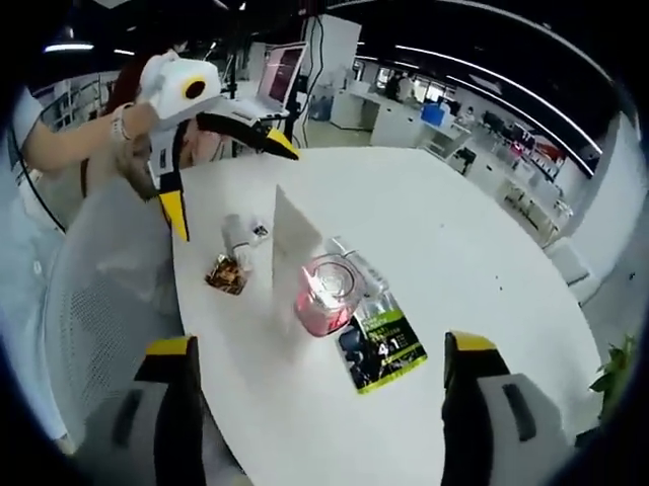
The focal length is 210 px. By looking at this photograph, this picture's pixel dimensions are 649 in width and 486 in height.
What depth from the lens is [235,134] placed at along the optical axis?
0.207m

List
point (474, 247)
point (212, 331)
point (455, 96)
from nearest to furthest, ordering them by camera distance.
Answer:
1. point (212, 331)
2. point (474, 247)
3. point (455, 96)

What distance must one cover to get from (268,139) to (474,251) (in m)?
0.518

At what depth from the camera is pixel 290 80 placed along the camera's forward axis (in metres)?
0.489

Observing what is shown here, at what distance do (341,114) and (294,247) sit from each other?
367.0 centimetres

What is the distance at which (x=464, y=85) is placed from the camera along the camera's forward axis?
2979 millimetres

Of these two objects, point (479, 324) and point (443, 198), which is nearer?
point (479, 324)

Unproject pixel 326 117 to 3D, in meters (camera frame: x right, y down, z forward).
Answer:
(0.074, -2.271, 3.405)

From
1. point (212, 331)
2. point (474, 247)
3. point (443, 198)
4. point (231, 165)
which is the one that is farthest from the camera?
point (443, 198)

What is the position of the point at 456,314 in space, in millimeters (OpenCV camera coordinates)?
(239, 126, 309)

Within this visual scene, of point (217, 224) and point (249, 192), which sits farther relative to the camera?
point (249, 192)

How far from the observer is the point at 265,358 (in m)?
0.228

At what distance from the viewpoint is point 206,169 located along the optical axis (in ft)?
1.677

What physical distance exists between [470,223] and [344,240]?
434mm

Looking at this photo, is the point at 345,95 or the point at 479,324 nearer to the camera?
the point at 479,324

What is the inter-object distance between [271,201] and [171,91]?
327 millimetres

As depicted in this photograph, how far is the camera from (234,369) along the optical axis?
0.210 meters

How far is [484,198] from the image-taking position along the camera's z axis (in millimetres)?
715

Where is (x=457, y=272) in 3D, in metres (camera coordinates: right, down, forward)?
(0.285, 0.062, 0.381)

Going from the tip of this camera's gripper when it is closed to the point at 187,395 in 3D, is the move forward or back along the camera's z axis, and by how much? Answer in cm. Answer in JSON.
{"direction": "back", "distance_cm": 7.5}

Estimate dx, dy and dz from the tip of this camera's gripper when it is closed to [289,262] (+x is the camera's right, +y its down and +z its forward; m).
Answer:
(-0.036, -0.040, 0.036)

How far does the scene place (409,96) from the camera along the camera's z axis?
314.0 centimetres

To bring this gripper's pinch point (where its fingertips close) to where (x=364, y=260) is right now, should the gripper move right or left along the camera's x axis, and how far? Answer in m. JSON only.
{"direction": "right", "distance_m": 0.055}

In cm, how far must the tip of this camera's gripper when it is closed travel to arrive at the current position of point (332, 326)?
2.1

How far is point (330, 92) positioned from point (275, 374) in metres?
4.093

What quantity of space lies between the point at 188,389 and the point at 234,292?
23.9cm

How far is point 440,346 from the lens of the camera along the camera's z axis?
0.869 feet
